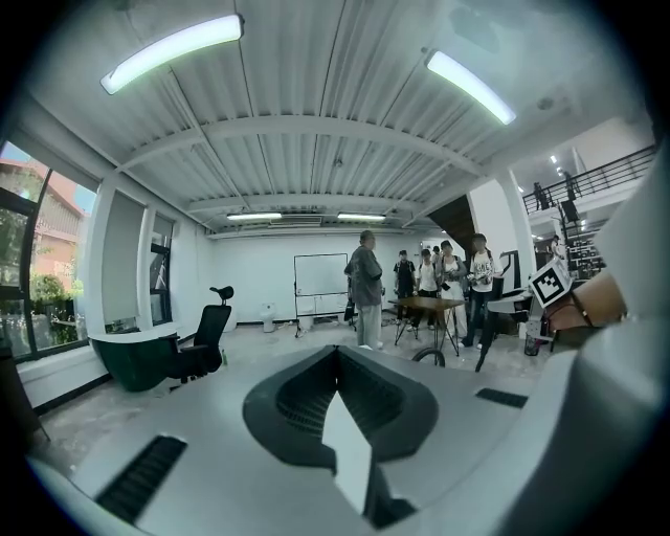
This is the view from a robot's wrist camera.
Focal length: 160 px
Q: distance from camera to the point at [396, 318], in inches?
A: It's 154.1 inches away.
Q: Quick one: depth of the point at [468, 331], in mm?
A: I'd estimate 1784 millimetres.
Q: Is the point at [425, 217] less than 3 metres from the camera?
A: No.
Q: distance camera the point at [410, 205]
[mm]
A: 3475 millimetres or so.
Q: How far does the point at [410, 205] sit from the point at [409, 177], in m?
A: Around 1.056 metres.
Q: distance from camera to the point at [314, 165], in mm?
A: 2217 millimetres, roughly.
